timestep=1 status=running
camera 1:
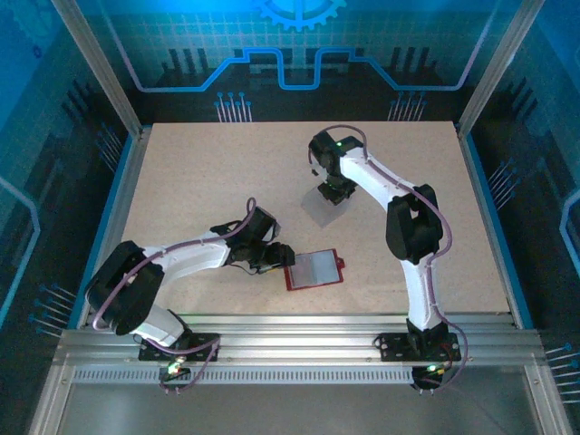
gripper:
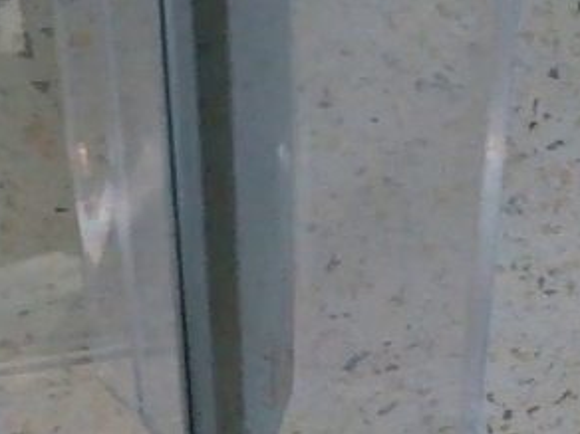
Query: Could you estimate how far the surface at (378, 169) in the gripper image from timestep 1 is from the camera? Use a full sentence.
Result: The estimated depth of the surface at (378, 169) in the gripper image from timestep 1 from the camera is 16.2 centimeters.
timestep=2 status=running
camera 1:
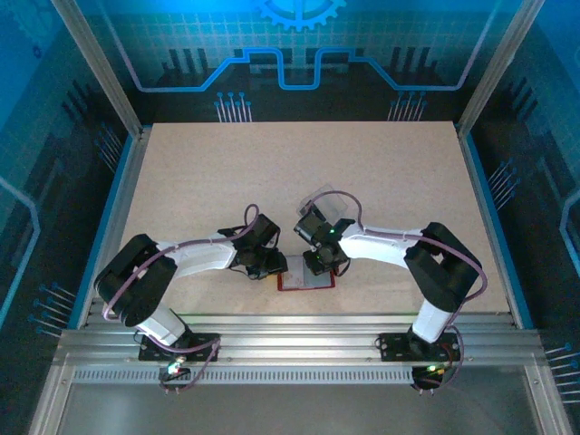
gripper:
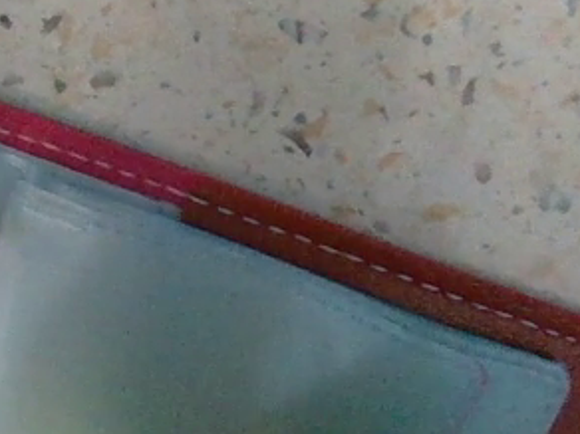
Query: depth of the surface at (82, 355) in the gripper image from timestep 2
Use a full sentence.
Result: The estimated depth of the surface at (82, 355) in the gripper image from timestep 2 from the camera is 8.7 centimeters.
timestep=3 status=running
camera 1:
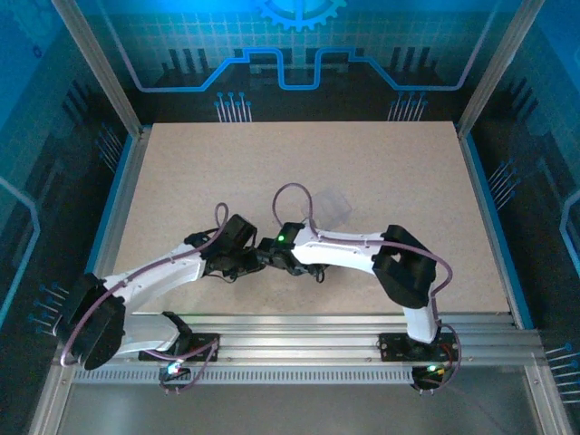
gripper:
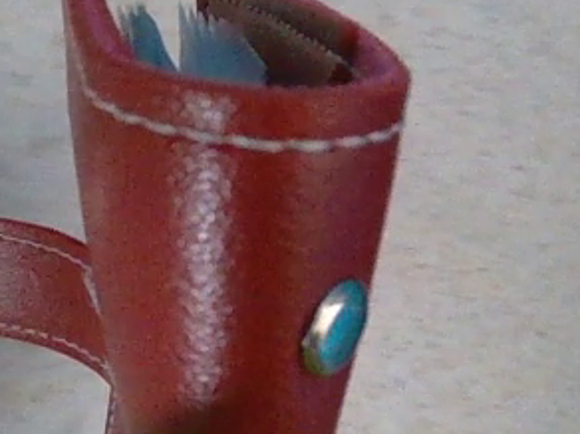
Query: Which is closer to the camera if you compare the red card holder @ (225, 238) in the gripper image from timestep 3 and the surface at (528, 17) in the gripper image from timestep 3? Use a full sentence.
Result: Comparing the red card holder @ (225, 238) in the gripper image from timestep 3 and the surface at (528, 17) in the gripper image from timestep 3, the smaller distance from the camera belongs to the red card holder @ (225, 238) in the gripper image from timestep 3.
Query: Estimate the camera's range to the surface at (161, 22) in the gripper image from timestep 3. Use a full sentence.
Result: From the lens, the surface at (161, 22) in the gripper image from timestep 3 is about 18.4 centimeters away.
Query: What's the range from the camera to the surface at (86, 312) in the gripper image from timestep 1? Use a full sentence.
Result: The distance between the lens and the surface at (86, 312) in the gripper image from timestep 1 is 15.5 centimeters.
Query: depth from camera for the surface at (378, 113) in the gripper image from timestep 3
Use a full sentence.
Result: Looking through the camera, the surface at (378, 113) in the gripper image from timestep 3 is about 5.0 centimeters away.
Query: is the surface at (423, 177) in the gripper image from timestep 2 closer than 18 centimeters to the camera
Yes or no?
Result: Yes.
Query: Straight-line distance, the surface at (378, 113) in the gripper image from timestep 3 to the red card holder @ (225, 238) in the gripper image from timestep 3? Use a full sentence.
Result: The vector from the surface at (378, 113) in the gripper image from timestep 3 to the red card holder @ (225, 238) in the gripper image from timestep 3 has a length of 1.2 centimeters.
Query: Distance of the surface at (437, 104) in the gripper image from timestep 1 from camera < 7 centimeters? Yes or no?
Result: No.
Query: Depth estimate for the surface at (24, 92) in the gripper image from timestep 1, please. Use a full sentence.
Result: The range from the camera to the surface at (24, 92) in the gripper image from timestep 1 is 13.6 centimeters.
